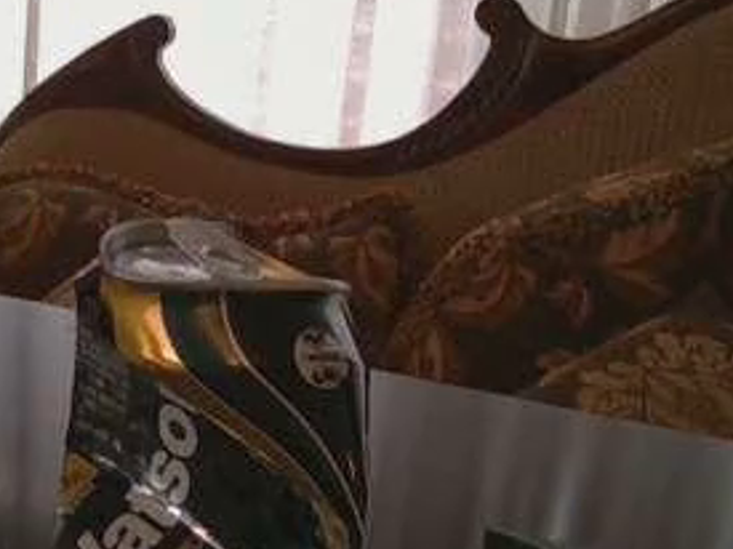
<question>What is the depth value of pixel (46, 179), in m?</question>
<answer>1.56 m.</answer>
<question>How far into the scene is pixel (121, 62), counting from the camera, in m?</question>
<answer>1.74 m.</answer>
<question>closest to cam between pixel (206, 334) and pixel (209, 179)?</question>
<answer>Pixel (206, 334).</answer>
